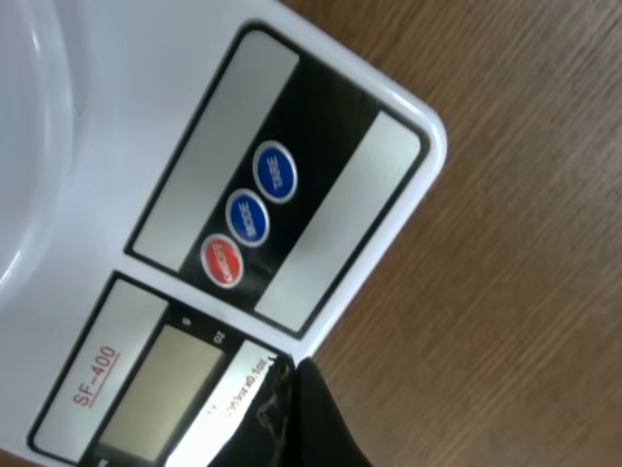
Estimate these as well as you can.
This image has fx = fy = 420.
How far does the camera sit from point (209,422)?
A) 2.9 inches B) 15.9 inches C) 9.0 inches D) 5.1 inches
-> D
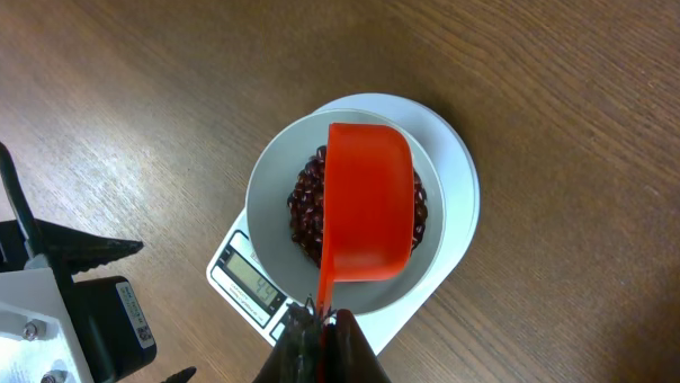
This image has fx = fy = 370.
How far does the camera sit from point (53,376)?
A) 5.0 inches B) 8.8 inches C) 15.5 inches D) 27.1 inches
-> A
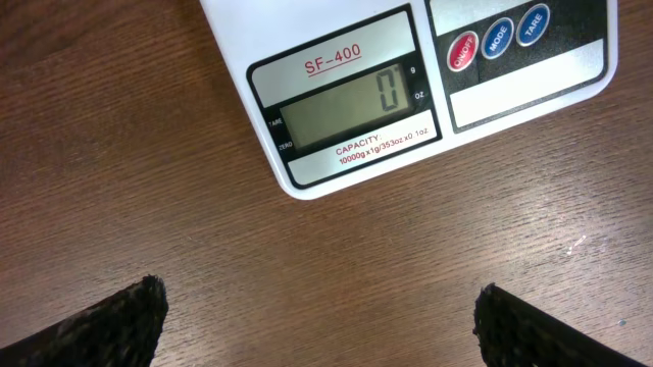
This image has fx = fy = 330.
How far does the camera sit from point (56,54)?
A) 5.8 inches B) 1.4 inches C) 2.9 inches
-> A
